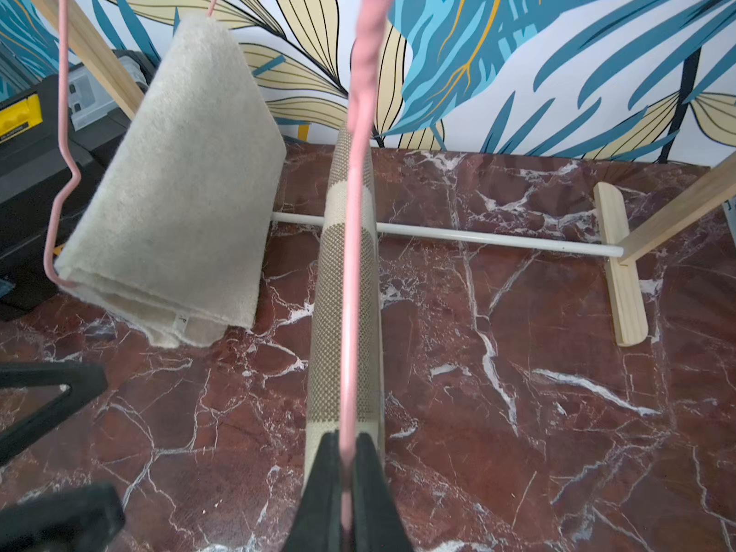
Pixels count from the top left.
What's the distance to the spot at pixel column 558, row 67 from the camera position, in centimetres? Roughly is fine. 43 cm.
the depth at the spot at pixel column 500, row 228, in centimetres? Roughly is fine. 48 cm.
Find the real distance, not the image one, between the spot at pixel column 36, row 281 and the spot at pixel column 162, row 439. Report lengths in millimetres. 311 mm.
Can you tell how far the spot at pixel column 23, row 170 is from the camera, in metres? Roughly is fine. 0.35 m.
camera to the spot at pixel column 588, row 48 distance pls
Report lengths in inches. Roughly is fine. 16 in.
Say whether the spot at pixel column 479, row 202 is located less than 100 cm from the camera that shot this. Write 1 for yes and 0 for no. 1
